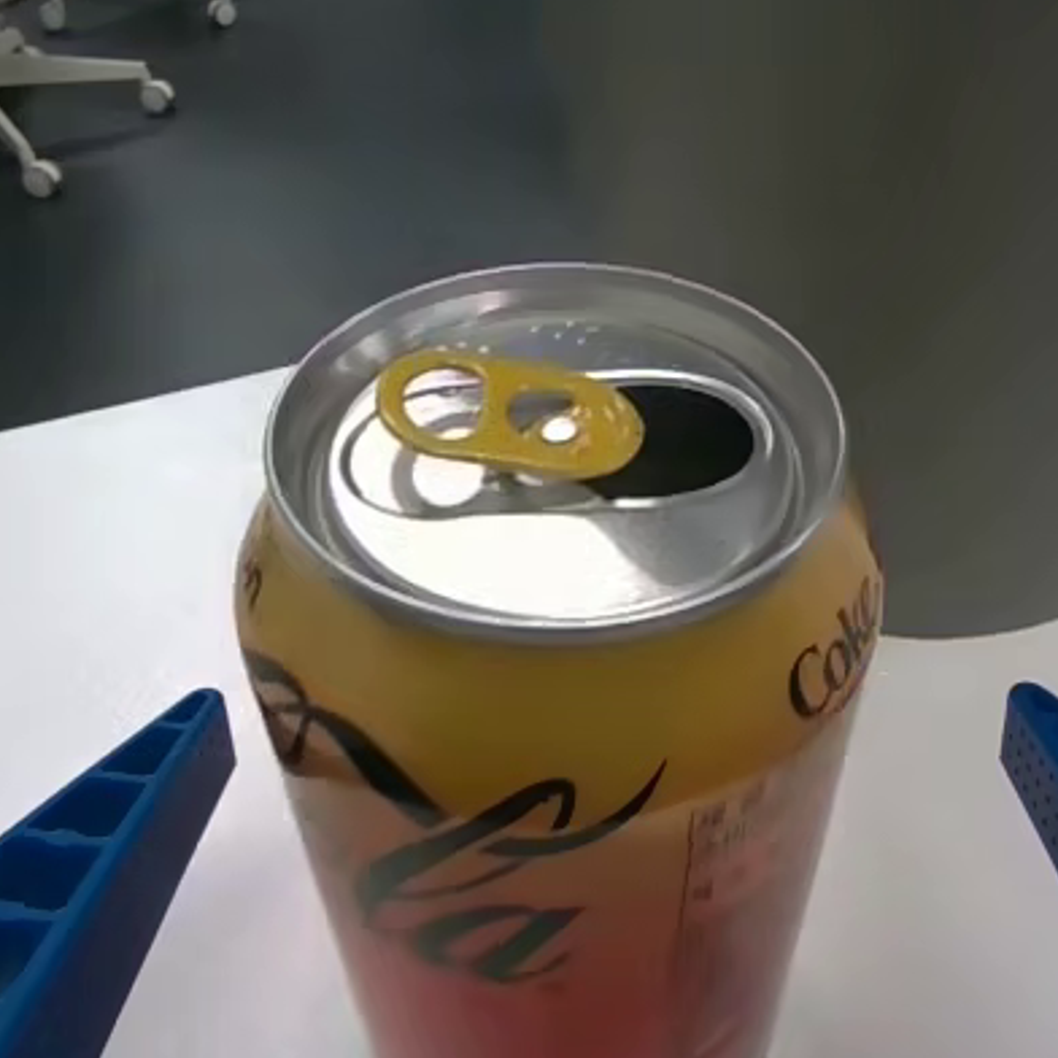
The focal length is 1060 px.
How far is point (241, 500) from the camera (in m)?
0.278
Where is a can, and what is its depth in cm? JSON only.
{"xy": [560, 735], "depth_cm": 8.5}
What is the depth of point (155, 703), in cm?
22.5
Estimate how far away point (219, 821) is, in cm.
20.4
